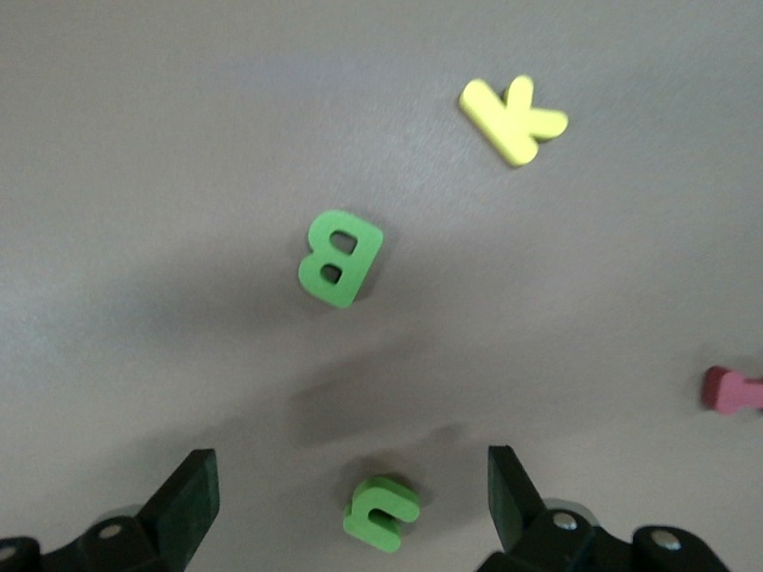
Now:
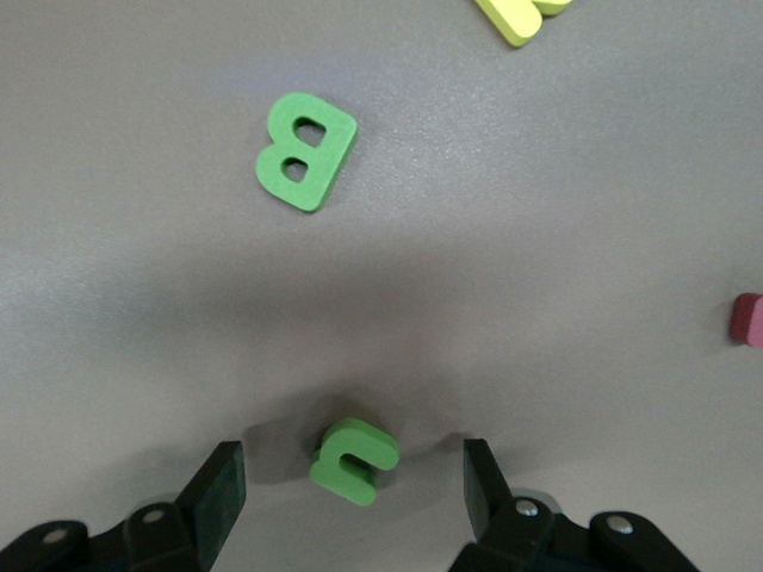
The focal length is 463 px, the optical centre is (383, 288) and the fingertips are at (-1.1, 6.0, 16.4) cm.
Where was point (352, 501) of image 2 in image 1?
[379, 548]
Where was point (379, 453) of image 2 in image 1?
[403, 508]
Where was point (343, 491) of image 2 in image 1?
[372, 540]
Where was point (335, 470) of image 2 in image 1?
[365, 522]
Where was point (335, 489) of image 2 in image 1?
[365, 538]
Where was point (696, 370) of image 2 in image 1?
[674, 431]
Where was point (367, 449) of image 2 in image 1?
[392, 505]
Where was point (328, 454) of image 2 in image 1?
[359, 509]
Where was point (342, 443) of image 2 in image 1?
[371, 500]
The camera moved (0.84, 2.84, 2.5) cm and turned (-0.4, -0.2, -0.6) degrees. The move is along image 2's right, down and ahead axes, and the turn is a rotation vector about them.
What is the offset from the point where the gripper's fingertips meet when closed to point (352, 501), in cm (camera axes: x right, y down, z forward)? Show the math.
In image 1: (379, 548)
Lens distortion: small
With the camera's turn undone = (379, 548) rotated by (0.4, 0.2, 0.6) degrees = (378, 544)
Parallax in y = 544 − 501 = 43 px
Pixels from centre = 544 − 288 = 256 px
Depth = (focal length × move down − pixels from centre × move ahead) / parallax = (463 × 2.84 − 256 × 2.5) / 43 = (1314.92 − 640) / 43 = 674.92 / 43 = 15.7 cm
Right of the camera = (x − centre x) × depth / focal length = (352 − 383) × 15.7 / 463 = -1.1 cm
Down from the camera = (y − centre y) × depth / focal length = (501 − 288) × 15.7 / 463 = 7.2 cm
From the fingertips = (right, down, depth) − fingertips = (-1.1, 7.2, 15.7) − (-1.1, 6.0, 16.4) = (0.0, 1.2, -0.7) cm
Would closing now pinch that exact spot? maybe
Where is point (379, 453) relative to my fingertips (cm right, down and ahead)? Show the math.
In image 1: (403, 508)
Lens distortion: small
With the camera's turn undone = (403, 508) rotated by (0.4, 0.2, 0.6) degrees = (402, 504)
Parallax in y = 504 − 453 = 51 px
Pixels from centre = 504 − 288 = 216 px
Depth = (focal length × move down − pixels from centre × move ahead) / parallax = (463 × 2.84 − 216 × 2.5) / 51 = (1314.92 − 540) / 51 = 774.92 / 51 = 15.2 cm
Right of the camera = (x − centre x) × depth / focal length = (379 − 383) × 15.2 / 463 = -0.1 cm
Down from the camera = (y − centre y) × depth / focal length = (453 − 288) × 15.2 / 463 = 5.4 cm
From the fingertips = (right, down, depth) − fingertips = (-0.1, 5.4, 15.2) − (-1.1, 6.0, 16.4) = (1.0, -0.6, -1.2) cm
Would closing now pinch that exact spot? yes
